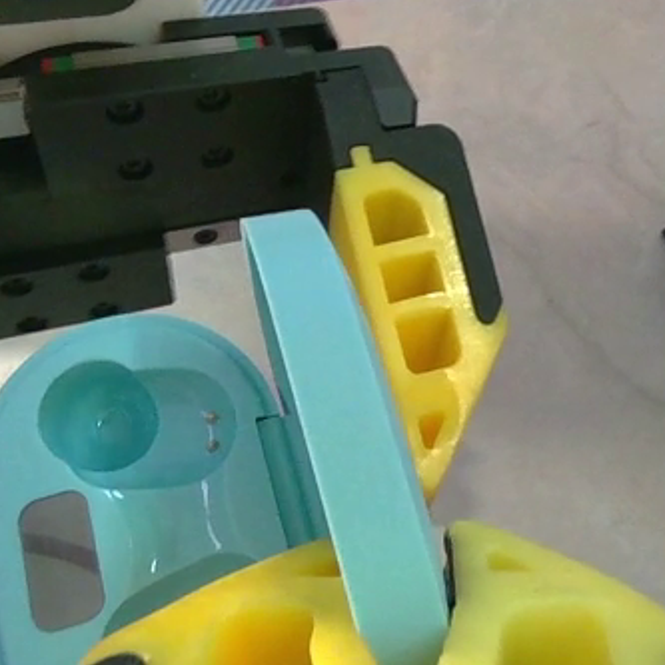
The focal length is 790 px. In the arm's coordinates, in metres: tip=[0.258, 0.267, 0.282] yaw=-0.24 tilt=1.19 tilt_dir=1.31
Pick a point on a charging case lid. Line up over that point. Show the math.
Charging case lid: at (340, 412)
Where the gripper would land: (410, 572)
Error right in the image: about -0.008 m
Error up in the image: about 0.002 m
Image right, in the arm's axes = (cos(yaw), sin(yaw)) = (cos(-0.24), sin(-0.24)) = (0.971, -0.238)
Image up, in the arm's axes = (-sin(yaw), cos(yaw)) = (0.238, 0.971)
Move = error right * image right + error up * image up = -0.008 * (0.971, -0.238) + 0.002 * (0.238, 0.971) = (-0.007, 0.004) m
Goal = tip + move = (0.258, 0.267) + (-0.007, 0.004) = (0.251, 0.271) m
Distance to move = sqrt((-0.007)^2 + 0.004^2) = 0.008 m
Lined up before moving (within 0.02 m)? 0.008 < 0.02, so yes
